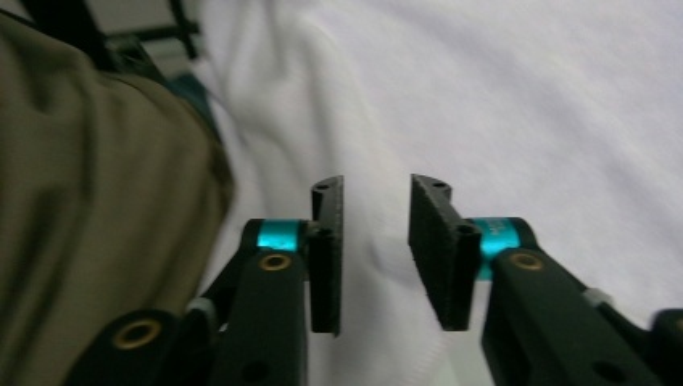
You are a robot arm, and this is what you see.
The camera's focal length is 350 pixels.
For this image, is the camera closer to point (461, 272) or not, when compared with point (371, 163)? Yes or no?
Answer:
Yes
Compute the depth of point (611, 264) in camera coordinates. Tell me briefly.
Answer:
In this image, the depth of point (611, 264) is roughly 14.6 cm.
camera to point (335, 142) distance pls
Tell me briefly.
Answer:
Point (335, 142) appears at a camera distance of 18.6 cm.
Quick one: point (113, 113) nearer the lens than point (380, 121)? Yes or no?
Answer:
No
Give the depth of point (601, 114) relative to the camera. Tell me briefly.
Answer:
In this image, the depth of point (601, 114) is roughly 18.8 cm.
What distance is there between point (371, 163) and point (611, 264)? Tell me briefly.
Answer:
A straight line from point (371, 163) to point (611, 264) would be 11.3 cm long.
